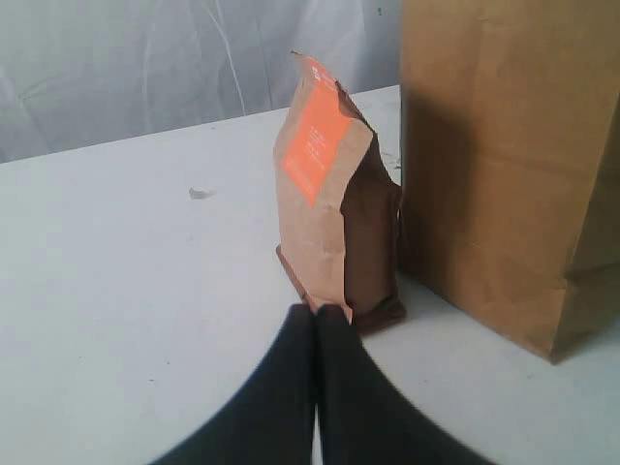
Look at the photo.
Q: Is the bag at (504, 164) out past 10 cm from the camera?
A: Yes.
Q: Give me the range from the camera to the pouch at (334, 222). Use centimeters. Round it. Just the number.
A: 28
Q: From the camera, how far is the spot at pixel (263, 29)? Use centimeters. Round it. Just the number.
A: 75
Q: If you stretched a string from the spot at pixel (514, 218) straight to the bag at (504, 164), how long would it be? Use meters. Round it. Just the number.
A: 0.03
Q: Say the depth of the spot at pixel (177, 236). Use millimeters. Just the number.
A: 476
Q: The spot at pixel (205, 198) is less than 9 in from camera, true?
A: No.
